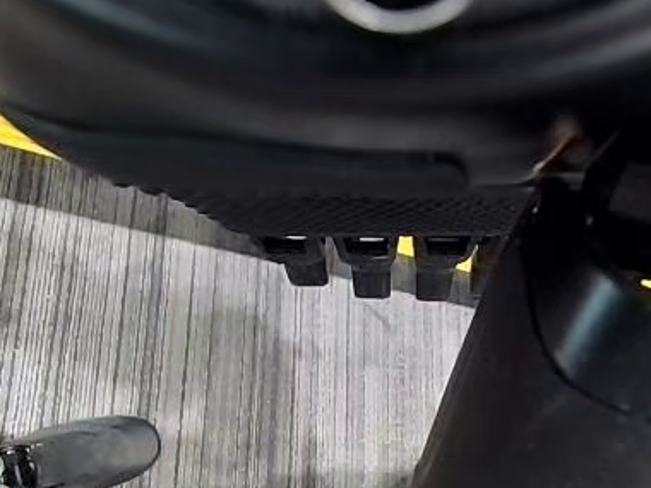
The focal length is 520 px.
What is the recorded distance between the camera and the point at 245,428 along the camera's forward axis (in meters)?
0.564

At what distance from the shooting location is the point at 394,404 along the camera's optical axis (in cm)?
62.4

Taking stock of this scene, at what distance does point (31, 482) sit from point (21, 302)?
16.9cm

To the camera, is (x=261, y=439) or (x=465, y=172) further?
(x=261, y=439)

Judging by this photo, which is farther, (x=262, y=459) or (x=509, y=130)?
(x=262, y=459)

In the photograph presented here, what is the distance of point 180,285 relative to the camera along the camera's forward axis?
0.596m

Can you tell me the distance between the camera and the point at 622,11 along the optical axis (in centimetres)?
4.4

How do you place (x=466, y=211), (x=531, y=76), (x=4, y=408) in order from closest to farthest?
(x=531, y=76) < (x=466, y=211) < (x=4, y=408)

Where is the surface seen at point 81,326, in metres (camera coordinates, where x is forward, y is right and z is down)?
(0.556, -0.238, 0.085)

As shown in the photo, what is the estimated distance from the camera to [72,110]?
2.32 inches

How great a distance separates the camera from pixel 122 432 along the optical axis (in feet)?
1.733

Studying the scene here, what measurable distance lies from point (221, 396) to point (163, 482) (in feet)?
0.328

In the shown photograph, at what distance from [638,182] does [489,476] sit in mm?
39

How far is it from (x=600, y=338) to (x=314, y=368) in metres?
0.575

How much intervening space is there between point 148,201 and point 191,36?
1.945ft

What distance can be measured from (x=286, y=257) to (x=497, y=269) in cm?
8.2

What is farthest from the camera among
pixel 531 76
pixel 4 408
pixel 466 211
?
pixel 4 408

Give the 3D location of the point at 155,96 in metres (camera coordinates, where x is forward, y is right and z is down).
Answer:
(0.055, -0.015, -0.013)

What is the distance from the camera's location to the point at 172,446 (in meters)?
0.540

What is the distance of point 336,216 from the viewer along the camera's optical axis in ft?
0.300

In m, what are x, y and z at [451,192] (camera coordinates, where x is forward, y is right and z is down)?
(0.064, 0.016, -0.006)

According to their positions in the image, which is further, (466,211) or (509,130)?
(466,211)

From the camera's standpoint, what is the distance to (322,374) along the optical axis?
0.609 m
